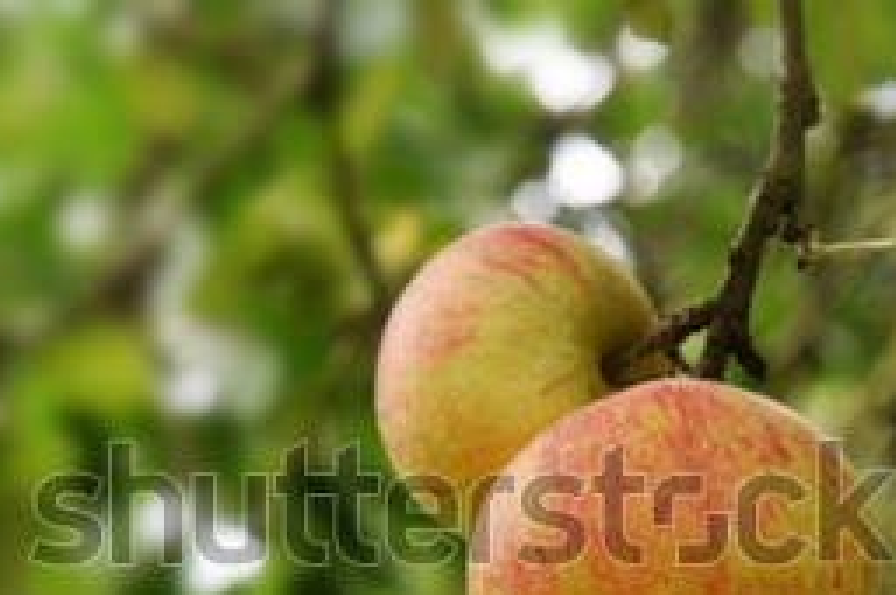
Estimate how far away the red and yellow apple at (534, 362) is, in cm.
66.9
